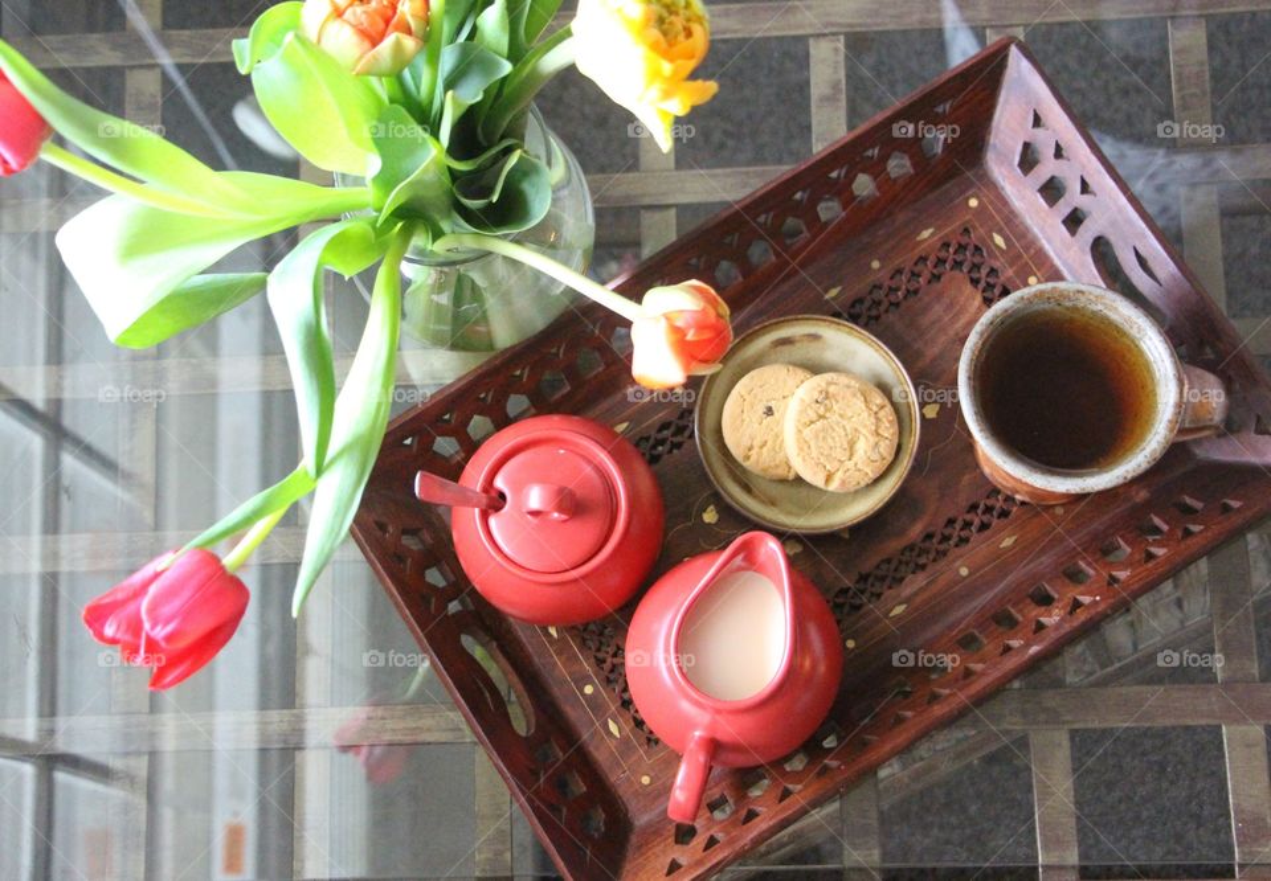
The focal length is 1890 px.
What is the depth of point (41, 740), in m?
1.010
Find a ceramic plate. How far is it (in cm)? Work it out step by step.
Pixel: (816, 357)
Edge pixels: (773, 527), (837, 320)
Apparent size = √((837 − 773)² + (527 − 320)²) = 217 px
Actual size ≈ 11.1 cm
Distance = focal length × actual size / apparent size = 1890 × 11.1 / 217 = 96.7 cm
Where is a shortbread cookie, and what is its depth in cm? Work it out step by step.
Pixel: (840, 431)
Edge pixels: (818, 376), (861, 486)
Apparent size = √((861 − 818)² + (486 − 376)²) = 118 px
Actual size ≈ 5.9 cm
Distance = focal length × actual size / apparent size = 1890 × 5.9 / 118 = 94.5 cm
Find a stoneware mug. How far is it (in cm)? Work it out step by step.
Pixel: (1167, 372)
Edge pixels: (960, 398), (1225, 393)
Apparent size = √((1225 − 960)² + (398 − 393)²) = 265 px
Actual size ≈ 12.5 cm
Distance = focal length × actual size / apparent size = 1890 × 12.5 / 265 = 89.2 cm
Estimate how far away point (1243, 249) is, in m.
1.034
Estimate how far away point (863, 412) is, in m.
0.941
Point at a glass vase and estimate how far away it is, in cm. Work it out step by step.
Pixel: (499, 281)
Edge pixels: (428, 347), (584, 177)
Apparent size = √((584 − 428)² + (347 − 177)²) = 231 px
Actual size ≈ 11.2 cm
Distance = focal length × actual size / apparent size = 1890 × 11.2 / 231 = 91.6 cm
